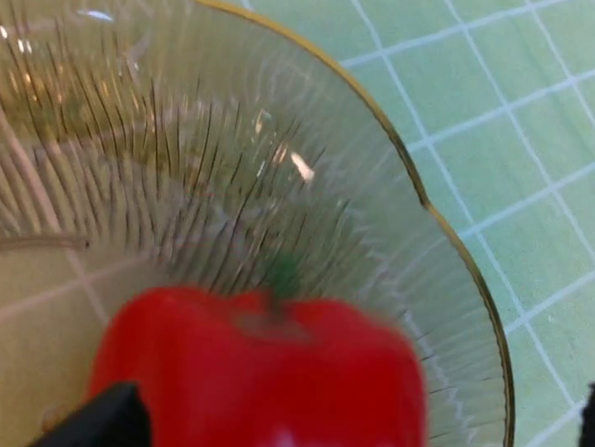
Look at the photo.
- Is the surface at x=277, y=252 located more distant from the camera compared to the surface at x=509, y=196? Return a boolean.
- False
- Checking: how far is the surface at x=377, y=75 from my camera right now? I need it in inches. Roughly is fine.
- ~12 inches
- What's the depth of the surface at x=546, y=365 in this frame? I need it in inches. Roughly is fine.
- ~11 inches
